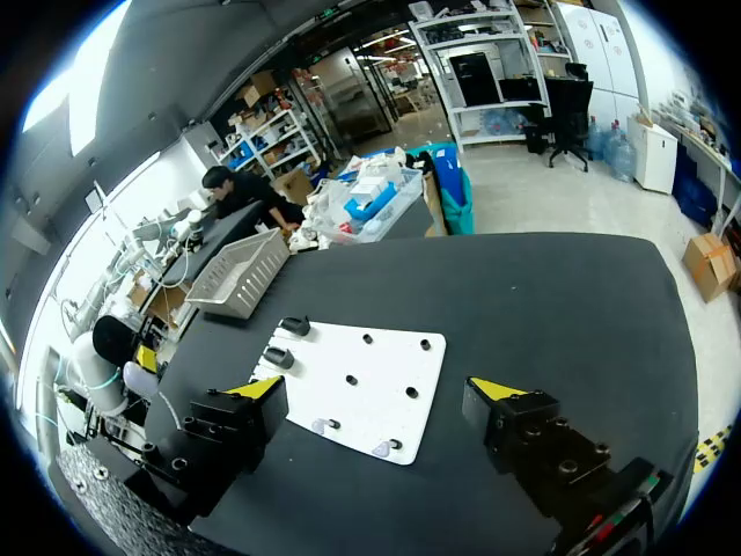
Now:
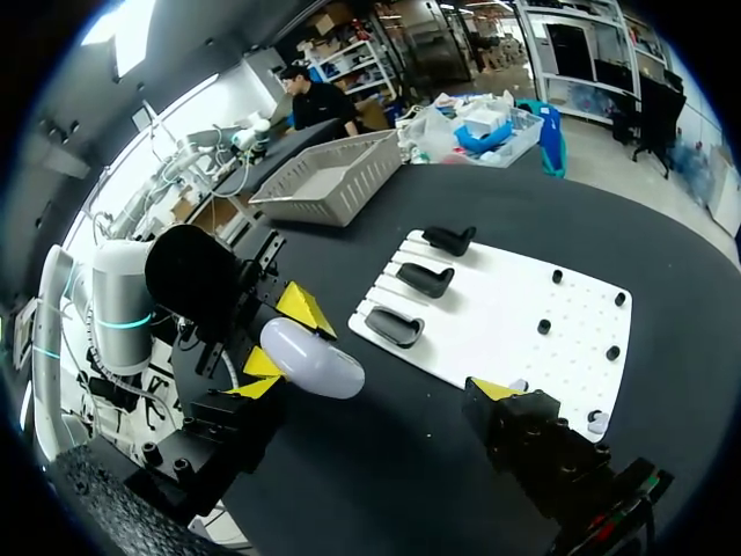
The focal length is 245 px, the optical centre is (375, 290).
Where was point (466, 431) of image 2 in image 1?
[308, 455]
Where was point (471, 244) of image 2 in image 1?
[313, 325]
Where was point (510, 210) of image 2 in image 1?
[350, 286]
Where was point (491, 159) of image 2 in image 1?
[371, 226]
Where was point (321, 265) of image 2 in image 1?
[232, 351]
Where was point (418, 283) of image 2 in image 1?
[272, 360]
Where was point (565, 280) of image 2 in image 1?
[375, 340]
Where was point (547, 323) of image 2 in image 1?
[351, 378]
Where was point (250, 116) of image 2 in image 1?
[191, 195]
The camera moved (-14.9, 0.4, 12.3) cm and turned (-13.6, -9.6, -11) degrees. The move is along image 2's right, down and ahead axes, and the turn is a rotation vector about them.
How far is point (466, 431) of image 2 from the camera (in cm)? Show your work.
Match in image 1: (308, 455)
Lens distortion: too large to triangulate
Estimated depth ≈ 17.8 cm
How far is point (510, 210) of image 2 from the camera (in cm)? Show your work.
Match in image 1: (350, 286)
Lens distortion: too large to triangulate
Estimated depth ≈ 29.1 cm
